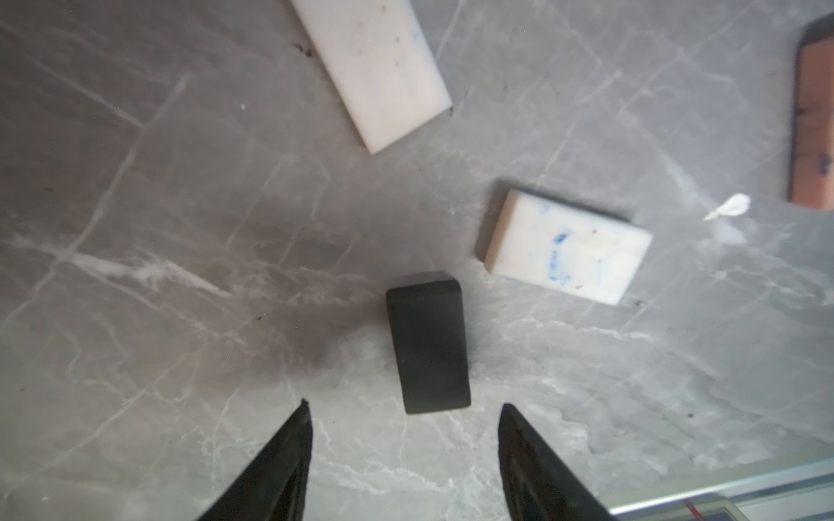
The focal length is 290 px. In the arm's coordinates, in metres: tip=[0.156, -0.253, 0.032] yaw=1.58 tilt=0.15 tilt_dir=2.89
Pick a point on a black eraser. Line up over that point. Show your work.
Black eraser: pixel (426, 345)
Where the gripper would land: (407, 396)
Error right in the picture ≈ 0.006 m
Error up in the picture ≈ 0.020 m
Picture right, in the arm's axes = (cos(yaw), sin(yaw)) = (cos(1.58), sin(1.58)) = (-0.009, 1.000)
Picture up, in the arm's axes = (-sin(yaw), cos(yaw)) = (-1.000, -0.009)
Move = error right × picture right + error up × picture up = 0.006 × (-0.009, 1.000) + 0.020 × (-1.000, -0.009) = (-0.020, 0.006) m
Target = tip + move = (0.156, -0.253) + (-0.020, 0.006) = (0.136, -0.247) m
Distance to move = √((-0.020)² + 0.006²) = 0.021 m
Lined up before moving (within 0.02 m)? 0.021 ≥ 0.02, so no
